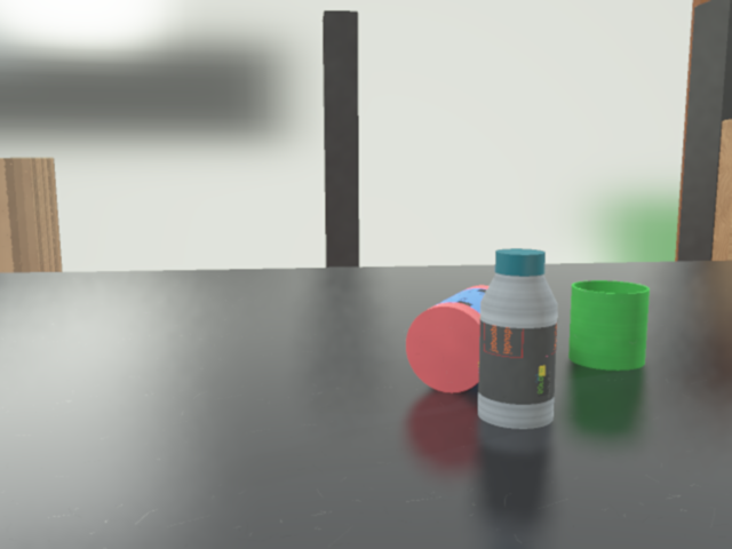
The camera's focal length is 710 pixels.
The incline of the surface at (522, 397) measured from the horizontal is 90°.
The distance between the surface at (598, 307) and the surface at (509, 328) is 6.0 inches.
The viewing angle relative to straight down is 81°.
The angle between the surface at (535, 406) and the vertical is 1°.
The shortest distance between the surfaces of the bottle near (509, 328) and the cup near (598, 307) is 4.1 inches.
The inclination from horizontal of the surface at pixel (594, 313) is 90°.
